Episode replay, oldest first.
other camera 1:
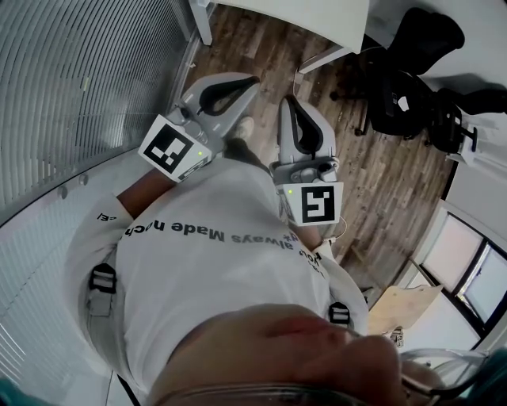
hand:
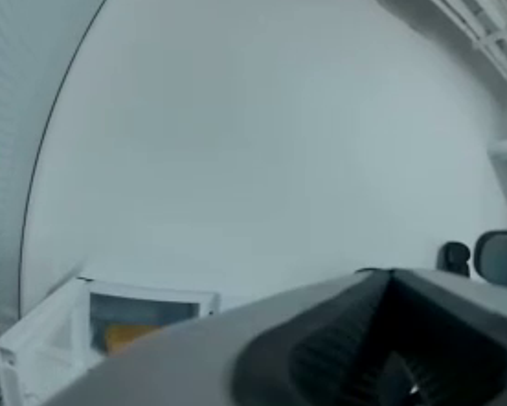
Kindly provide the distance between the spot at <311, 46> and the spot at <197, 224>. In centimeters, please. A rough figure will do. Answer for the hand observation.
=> 107 cm
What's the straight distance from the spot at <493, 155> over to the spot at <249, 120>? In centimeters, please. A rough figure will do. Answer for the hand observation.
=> 266 cm
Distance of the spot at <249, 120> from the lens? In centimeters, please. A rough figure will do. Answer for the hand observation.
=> 128 cm
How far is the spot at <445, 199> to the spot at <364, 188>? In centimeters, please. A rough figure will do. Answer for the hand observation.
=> 91 cm
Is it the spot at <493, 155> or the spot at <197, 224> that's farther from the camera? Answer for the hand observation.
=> the spot at <493, 155>
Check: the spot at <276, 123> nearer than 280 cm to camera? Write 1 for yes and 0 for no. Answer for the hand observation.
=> 1
